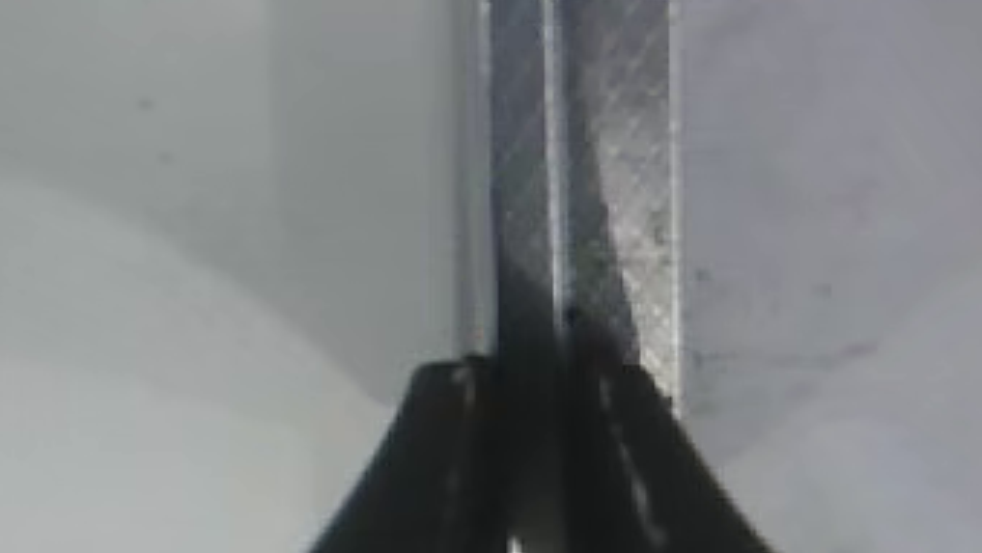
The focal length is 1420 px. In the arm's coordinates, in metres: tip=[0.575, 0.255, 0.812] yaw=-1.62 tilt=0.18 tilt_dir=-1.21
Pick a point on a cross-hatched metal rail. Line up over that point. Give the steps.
Cross-hatched metal rail: pixel (583, 24)
Spot straight below the gripper: (525, 470)
Offset right in the image ≈ 0.004 m
Offset up in the image ≈ 0.040 m
Image right, in the arm's axes = (cos(yaw), sin(yaw)) = (cos(-1.62), sin(-1.62)) = (-0.049, -0.999)
Image up, in the arm's axes = (-sin(yaw), cos(yaw)) = (0.999, -0.049)
Move = offset right · image right + offset up · image up = 0.004 · (-0.049, -0.999) + 0.040 · (0.999, -0.049) = (0.040, -0.006) m
New position = tip + move = (0.575, 0.255) + (0.040, -0.006) = (0.615, 0.249) m
Length of the move = √(0.040² + (-0.006)²) = 0.040 m
Already lined up (within 0.02 m)? 0.040 ≥ 0.02, so no
